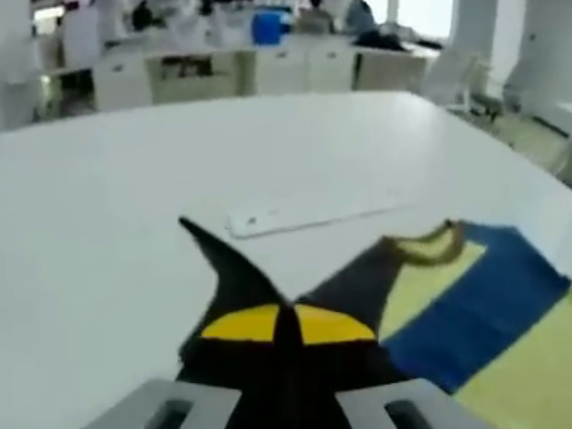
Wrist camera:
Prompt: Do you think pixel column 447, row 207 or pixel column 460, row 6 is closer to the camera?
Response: Pixel column 447, row 207

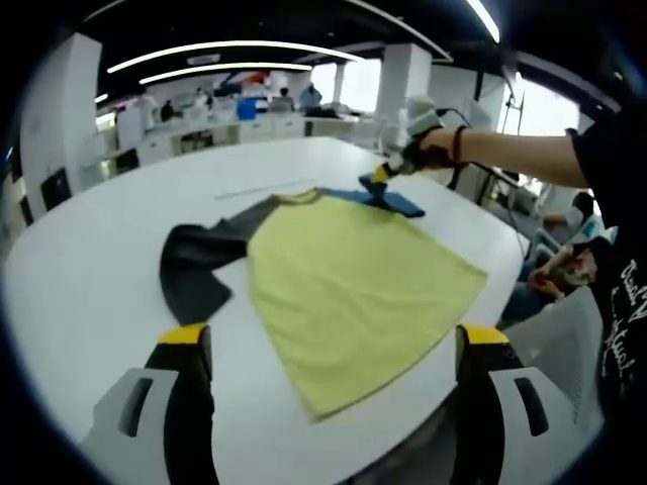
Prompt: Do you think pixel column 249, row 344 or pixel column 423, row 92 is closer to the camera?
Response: Pixel column 249, row 344

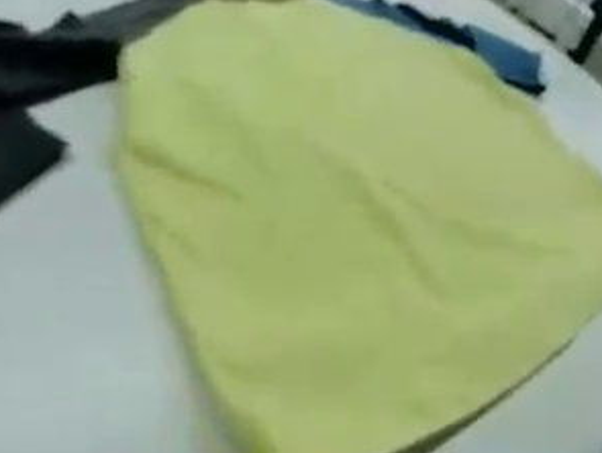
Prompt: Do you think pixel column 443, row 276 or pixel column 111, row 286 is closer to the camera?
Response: Pixel column 111, row 286

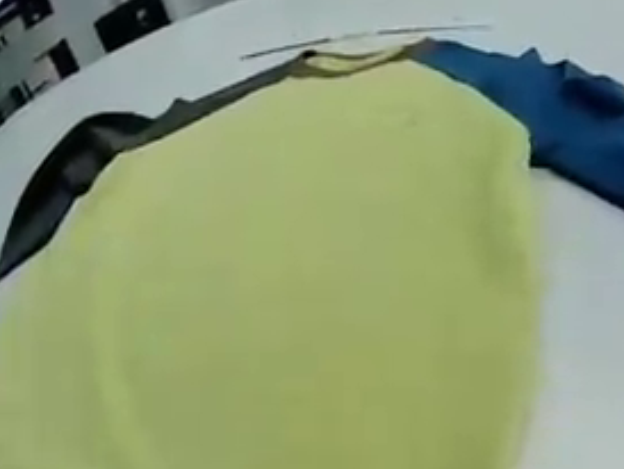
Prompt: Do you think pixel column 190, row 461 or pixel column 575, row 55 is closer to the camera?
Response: Pixel column 190, row 461

